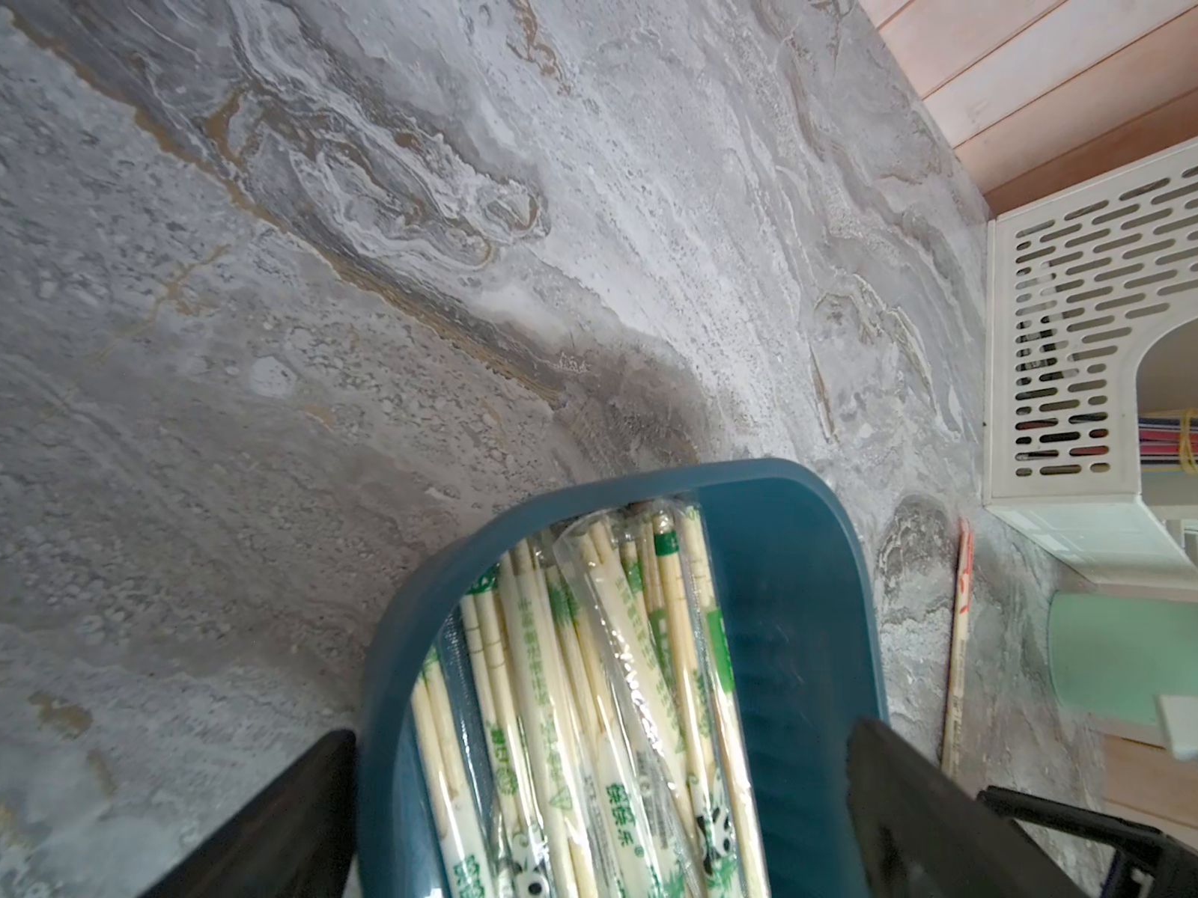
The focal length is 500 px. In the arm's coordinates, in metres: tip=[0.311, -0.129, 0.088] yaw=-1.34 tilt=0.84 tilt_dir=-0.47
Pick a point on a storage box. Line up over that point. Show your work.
Storage box: at (794, 593)
Going straight down, the gripper lands at: (489, 680)
Error right in the image ≈ 0.114 m
Error up in the image ≈ 0.016 m
Image right, in the arm's axes = (cos(yaw), sin(yaw)) = (cos(-1.34), sin(-1.34)) = (0.229, -0.973)
Image up, in the arm's axes = (-sin(yaw), cos(yaw)) = (0.973, 0.229)
Move = error right * image right + error up * image up = 0.114 * (0.229, -0.973) + 0.016 * (0.973, 0.229) = (0.042, -0.107) m
Target = tip + move = (0.311, -0.129) + (0.042, -0.107) = (0.353, -0.236) m
Distance to move = sqrt(0.042^2 + (-0.107)^2) = 0.115 m
Lined up already (within 0.02 m)? 0.115 >= 0.02, so no
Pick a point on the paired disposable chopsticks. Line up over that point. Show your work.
Paired disposable chopsticks: at (580, 701)
Going straight down, the gripper lands at: (489, 680)
Error right in the image ≈ 0.026 m
Error up in the image ≈ -0.008 m
Image right, in the arm's axes = (cos(yaw), sin(yaw)) = (cos(-1.34), sin(-1.34)) = (0.229, -0.973)
Image up, in the arm's axes = (-sin(yaw), cos(yaw)) = (0.973, 0.229)
Move = error right * image right + error up * image up = 0.026 * (0.229, -0.973) + (-0.008) * (0.973, 0.229) = (-0.002, -0.027) m
Target = tip + move = (0.311, -0.129) + (-0.002, -0.027) = (0.309, -0.156) m
Distance to move = sqrt((-0.002)^2 + (-0.027)^2) = 0.027 m
Lined up already (within 0.02 m)? 0.027 >= 0.02, so no
